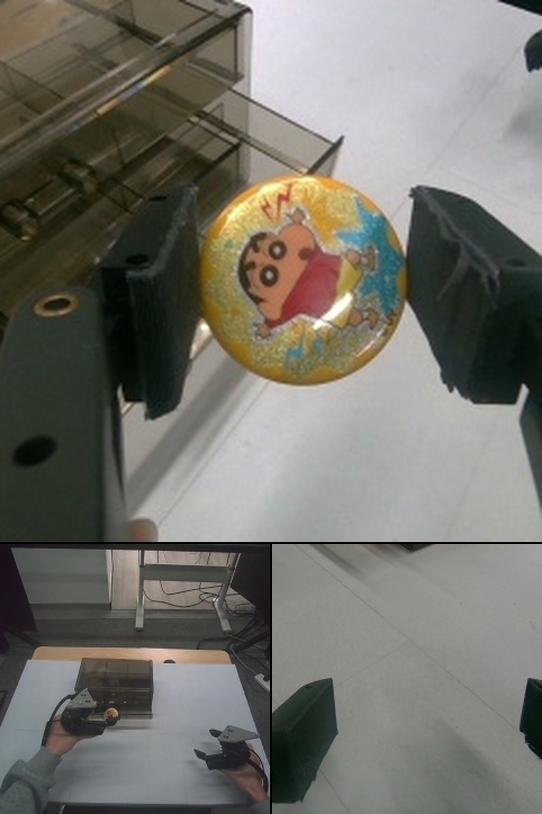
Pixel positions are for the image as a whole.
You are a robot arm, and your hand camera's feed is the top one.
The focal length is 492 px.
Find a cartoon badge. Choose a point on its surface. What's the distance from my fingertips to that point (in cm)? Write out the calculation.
Where the fingertips would meet: pixel (292, 250), depth ≈ 10.8 cm
Cartoon badge: pixel (303, 281), depth ≈ 9.2 cm
Ahead = object depth - fingertip depth = 9.2 - 10.8 = -1.6 cm
Right of the fingertips ≈ 0.1 cm
Down from the fingertips ≈ 0.6 cm
Total distance = √(ahead² + right² + down²) = √((-1.6)² + 0.1² + 0.6²) = 1.7 cm
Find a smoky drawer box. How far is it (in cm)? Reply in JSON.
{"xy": [5, 170], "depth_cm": 14.9}
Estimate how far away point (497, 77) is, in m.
0.374
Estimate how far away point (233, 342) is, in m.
0.092
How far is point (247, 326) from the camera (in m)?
0.091
